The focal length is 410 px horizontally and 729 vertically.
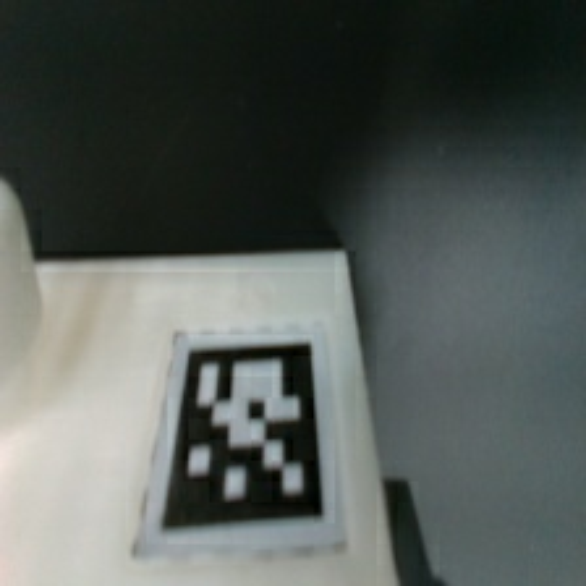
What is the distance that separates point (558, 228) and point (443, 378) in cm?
2.8

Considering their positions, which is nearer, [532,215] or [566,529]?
[532,215]

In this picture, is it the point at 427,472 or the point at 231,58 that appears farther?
the point at 427,472

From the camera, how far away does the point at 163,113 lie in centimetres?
7.3

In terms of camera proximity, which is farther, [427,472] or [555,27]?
[427,472]

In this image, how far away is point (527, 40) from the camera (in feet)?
0.231

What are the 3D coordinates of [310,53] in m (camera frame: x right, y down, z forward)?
(0.002, -0.022, 0.070)

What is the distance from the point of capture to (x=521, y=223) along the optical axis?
8.1 cm

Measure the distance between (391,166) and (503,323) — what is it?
0.110 ft

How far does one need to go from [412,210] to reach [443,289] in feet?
0.042

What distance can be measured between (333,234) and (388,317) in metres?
0.017

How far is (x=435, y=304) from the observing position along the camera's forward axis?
0.282 ft

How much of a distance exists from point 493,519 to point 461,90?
0.068 metres

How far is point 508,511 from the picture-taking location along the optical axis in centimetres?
10.7

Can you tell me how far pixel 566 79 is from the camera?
2.86 inches

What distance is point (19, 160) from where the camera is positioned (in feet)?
0.244

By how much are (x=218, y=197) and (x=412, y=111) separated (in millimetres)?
36

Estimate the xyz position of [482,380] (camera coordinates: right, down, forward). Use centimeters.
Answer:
(4.2, 1.2, 9.3)

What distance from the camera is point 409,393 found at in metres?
0.094

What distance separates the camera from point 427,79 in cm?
7.2

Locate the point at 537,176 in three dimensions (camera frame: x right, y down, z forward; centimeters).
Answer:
(4.5, -1.2, 7.8)
